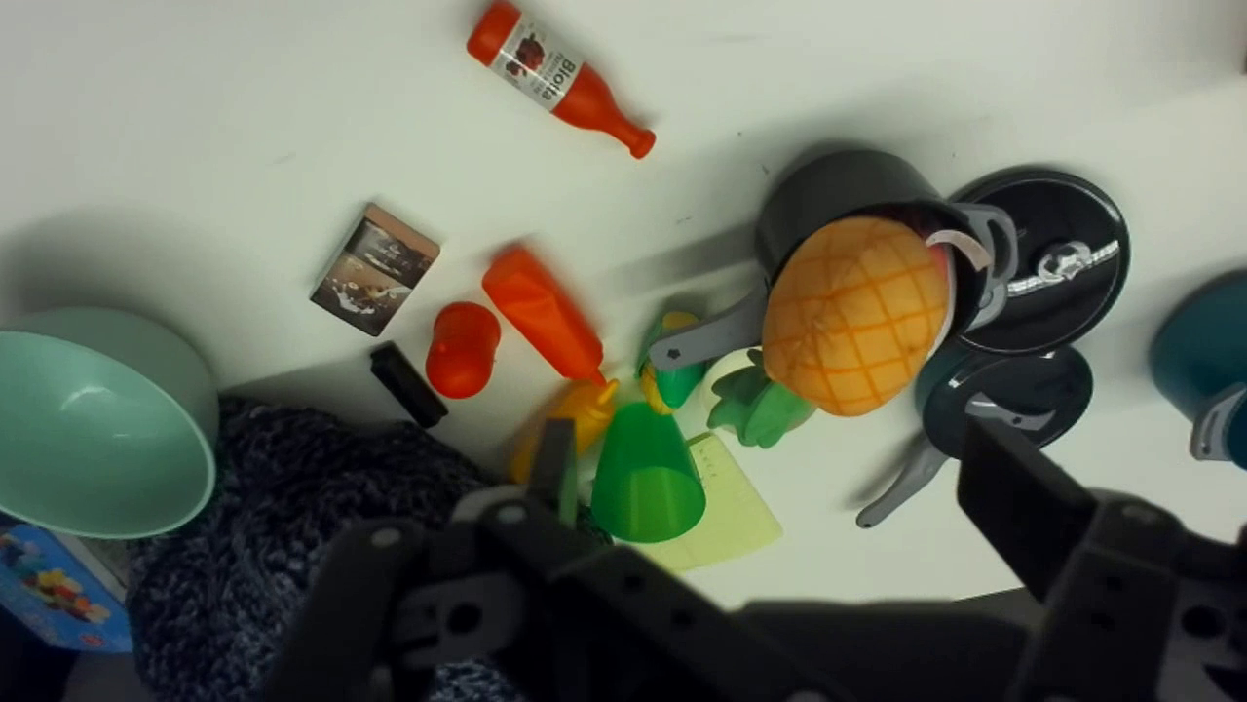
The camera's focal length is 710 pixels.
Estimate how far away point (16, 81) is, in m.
0.390
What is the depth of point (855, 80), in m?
0.399
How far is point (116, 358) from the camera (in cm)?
40.3
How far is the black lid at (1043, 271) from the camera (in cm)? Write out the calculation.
Actual span ≈ 11.6 cm
Edge pixels: (1038, 170), (1048, 349)
Span in the image = √((1048 − 1038)² + (349 − 170)²) = 179 px
Depth = focal length × actual span ÷ span in the image = 710 × 11.6 ÷ 179 = 46.0 cm
